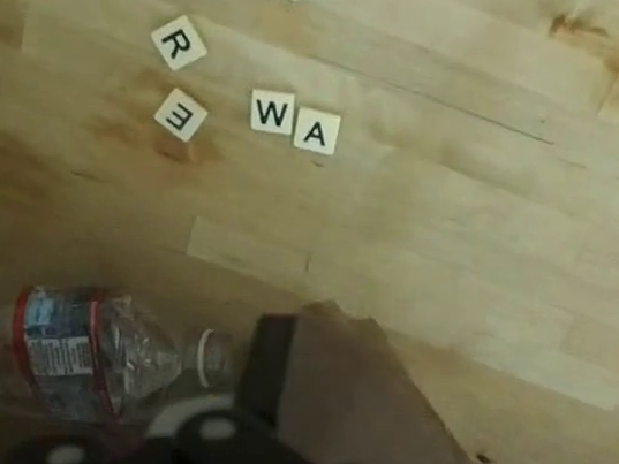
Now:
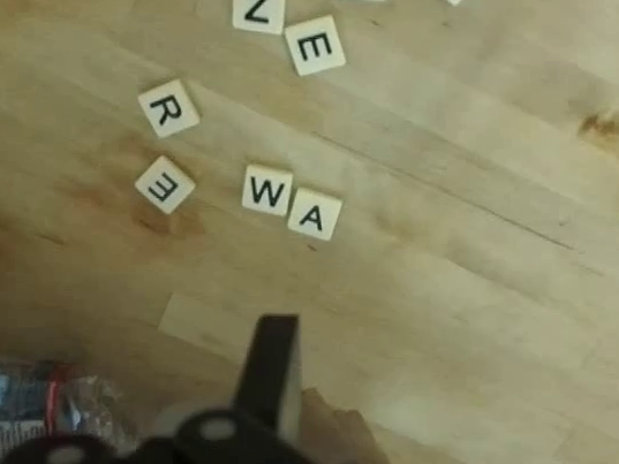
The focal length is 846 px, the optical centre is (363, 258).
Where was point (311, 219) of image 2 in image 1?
[314, 135]
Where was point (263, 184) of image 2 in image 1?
[268, 106]
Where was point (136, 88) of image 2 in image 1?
[148, 26]
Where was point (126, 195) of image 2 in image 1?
[147, 127]
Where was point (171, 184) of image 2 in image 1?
[186, 114]
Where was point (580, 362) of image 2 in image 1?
[572, 255]
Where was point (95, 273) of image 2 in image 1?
[125, 205]
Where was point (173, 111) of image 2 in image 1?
[182, 44]
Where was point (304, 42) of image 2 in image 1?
out of view
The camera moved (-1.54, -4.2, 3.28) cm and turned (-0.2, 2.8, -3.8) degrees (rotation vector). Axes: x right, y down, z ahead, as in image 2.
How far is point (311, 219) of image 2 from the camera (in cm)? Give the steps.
Same point in image 1: (314, 135)
Lens distortion: small
Corrected for the turn = (314, 135) rotated by (0.2, -2.8, 3.8) degrees = (281, 127)
Shift in y = 127 - 219 = -92 px
Pixels from centre = 127 - 258 = -131 px
Depth = (focal length * move down - pixels from centre * move ahead) / shift = (846 * (-4.2) - (-131) * 3.28) / (-92) = (-3553.2 - (-429.68)) / (-92) = -3123.52 / (-92) = 34.0 cm
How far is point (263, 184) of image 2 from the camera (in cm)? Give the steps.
Same point in image 1: (268, 106)
Lens distortion: small
Corrected for the turn = (268, 106) rotated by (0.2, -2.8, 3.8) degrees = (236, 95)
Shift in y = 95 - 184 = -89 px
Pixels from centre = 95 - 258 = -163 px
Depth = (focal length * move down - pixels from centre * move ahead) / shift = (846 * (-4.2) - (-163) * 3.28) / (-89) = (-3553.2 - (-534.64)) / (-89) = -3018.56 / (-89) = 33.9 cm
